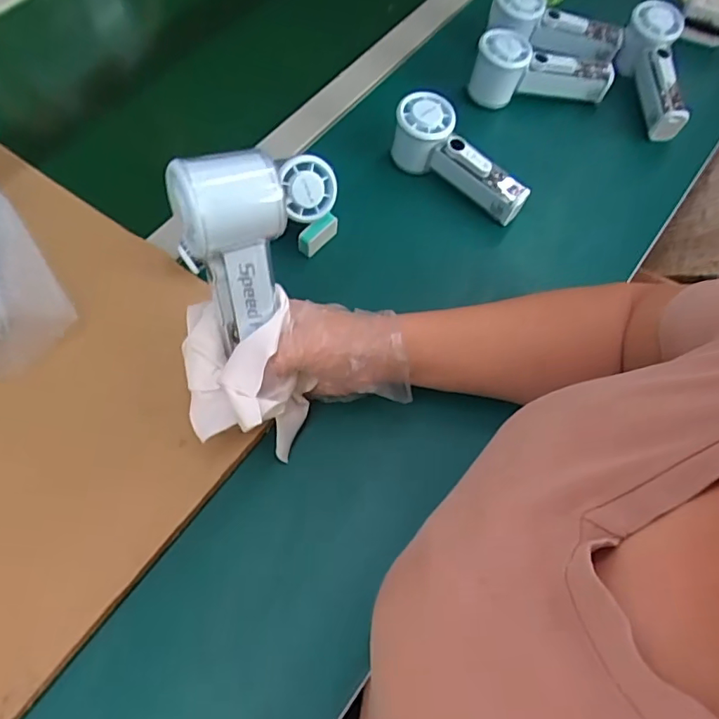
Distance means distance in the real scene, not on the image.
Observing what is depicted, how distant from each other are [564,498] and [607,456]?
0.03m

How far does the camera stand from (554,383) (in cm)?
43.0

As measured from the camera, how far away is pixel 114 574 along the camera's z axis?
15.50 inches

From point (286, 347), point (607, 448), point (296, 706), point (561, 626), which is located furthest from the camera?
point (296, 706)

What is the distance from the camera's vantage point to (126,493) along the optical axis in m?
0.42

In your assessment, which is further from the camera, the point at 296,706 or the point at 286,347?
the point at 296,706

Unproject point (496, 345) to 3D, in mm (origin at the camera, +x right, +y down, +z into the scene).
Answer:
(105, -11, 426)

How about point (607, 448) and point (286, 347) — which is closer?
point (607, 448)

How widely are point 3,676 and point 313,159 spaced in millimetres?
445

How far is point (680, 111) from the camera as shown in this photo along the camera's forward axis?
582 mm

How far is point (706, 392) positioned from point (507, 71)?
17.84 inches

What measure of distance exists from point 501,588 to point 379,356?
0.18 meters

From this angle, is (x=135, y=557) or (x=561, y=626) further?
(x=135, y=557)

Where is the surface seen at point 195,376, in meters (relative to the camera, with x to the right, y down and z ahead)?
(-0.115, 0.012, 0.389)

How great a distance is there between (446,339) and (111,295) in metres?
0.28

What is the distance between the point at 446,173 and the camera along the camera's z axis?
0.56 metres

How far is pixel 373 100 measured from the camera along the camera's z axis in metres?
0.63

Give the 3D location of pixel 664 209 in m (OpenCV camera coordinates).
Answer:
(0.320, -0.157, 0.579)

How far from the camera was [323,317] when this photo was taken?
0.40m

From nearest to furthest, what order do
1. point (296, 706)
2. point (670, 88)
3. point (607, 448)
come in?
point (607, 448) < point (296, 706) < point (670, 88)

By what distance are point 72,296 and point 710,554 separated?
45.5 cm

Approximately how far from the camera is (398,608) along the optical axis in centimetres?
28.4

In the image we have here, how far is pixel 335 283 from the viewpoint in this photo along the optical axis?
55.9 centimetres
